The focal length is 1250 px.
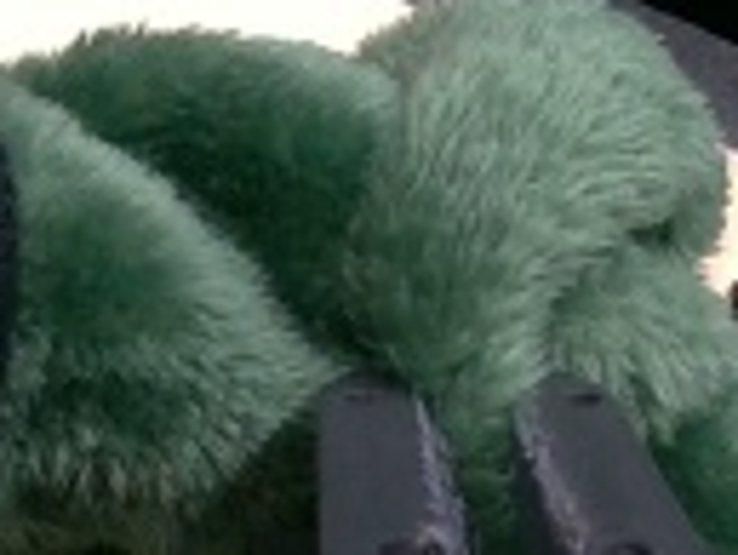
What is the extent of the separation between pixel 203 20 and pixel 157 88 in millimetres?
332

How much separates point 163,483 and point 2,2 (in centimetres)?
36.2

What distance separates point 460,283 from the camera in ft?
0.35

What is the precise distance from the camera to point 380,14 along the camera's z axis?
463 mm

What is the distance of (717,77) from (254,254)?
160.7 centimetres

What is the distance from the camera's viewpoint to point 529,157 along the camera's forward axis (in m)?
0.11

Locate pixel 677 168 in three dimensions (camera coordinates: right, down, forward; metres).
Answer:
(0.031, -0.011, 0.128)

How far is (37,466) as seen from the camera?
0.309ft

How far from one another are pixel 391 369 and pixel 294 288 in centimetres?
1.2

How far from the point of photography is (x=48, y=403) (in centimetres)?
9.4

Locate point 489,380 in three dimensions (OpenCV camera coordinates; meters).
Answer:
(0.010, 0.009, 0.107)

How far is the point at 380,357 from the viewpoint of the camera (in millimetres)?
112

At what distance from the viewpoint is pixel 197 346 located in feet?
0.33

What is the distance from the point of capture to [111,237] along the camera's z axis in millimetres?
99

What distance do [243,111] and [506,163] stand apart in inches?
0.96

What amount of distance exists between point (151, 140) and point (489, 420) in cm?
4.2

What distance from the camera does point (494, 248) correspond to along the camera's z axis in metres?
0.11

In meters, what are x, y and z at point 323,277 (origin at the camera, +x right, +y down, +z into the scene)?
(-0.004, 0.000, 0.115)
